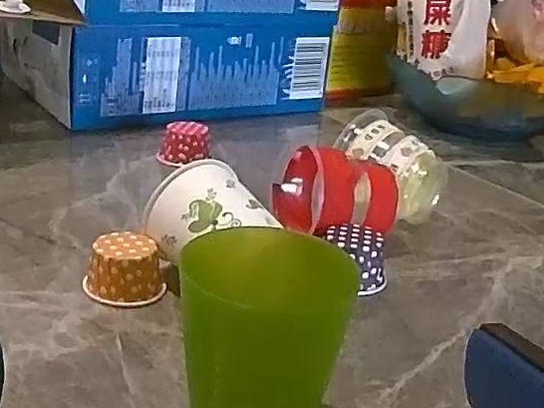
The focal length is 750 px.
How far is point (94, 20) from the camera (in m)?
0.67
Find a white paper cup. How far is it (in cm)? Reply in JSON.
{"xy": [201, 199], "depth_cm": 42.4}
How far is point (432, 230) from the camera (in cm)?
55.5
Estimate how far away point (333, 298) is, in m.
0.31
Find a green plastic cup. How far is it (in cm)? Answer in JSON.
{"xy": [240, 342], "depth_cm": 28.0}
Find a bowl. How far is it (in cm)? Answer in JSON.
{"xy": [472, 108], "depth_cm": 76.2}
